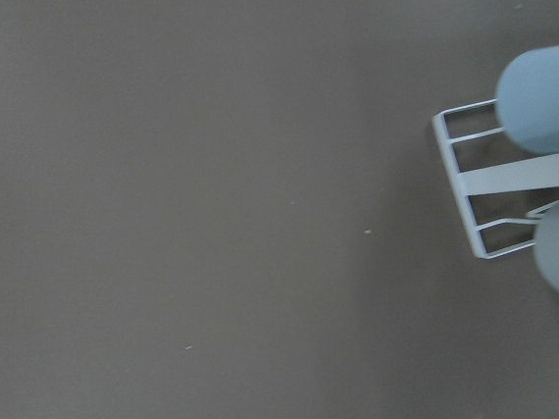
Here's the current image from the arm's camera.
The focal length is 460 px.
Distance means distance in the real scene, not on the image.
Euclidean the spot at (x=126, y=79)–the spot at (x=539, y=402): 50.1 cm
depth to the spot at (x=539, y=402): 45.4 cm
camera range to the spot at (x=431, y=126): 44.8 cm
